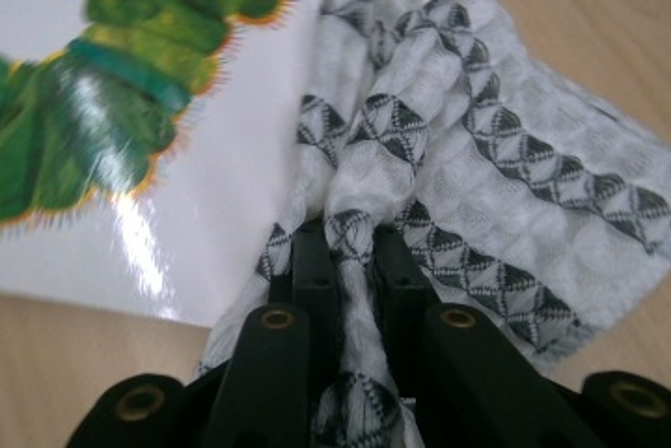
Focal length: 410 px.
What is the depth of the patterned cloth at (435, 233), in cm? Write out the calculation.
Physical span ≈ 8.5 cm
Edges: (295, 185), (636, 302)
Apparent span = √((636 − 295)² + (302 − 185)²) = 361 px
Distance = focal length × physical span ÷ apparent span = 410 × 8.5 ÷ 361 = 9.7 cm
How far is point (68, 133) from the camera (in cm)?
11.7
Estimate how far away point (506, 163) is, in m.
0.102
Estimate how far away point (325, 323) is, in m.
0.073
